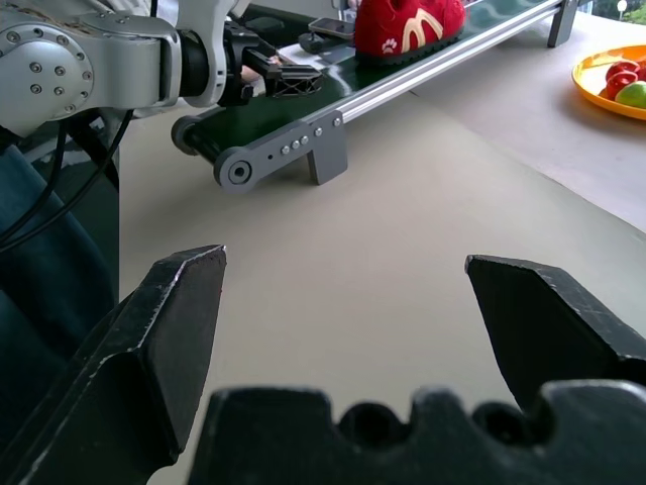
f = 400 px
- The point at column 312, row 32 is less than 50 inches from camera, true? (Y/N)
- Y
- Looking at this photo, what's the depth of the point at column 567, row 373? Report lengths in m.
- About 0.067 meters
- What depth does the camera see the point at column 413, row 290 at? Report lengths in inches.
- About 11.6 inches
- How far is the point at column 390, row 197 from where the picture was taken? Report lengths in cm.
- About 37.9 centimeters
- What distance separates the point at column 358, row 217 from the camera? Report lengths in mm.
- About 362 millimeters
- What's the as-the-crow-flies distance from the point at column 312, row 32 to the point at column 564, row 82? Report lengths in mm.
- About 341 millimeters
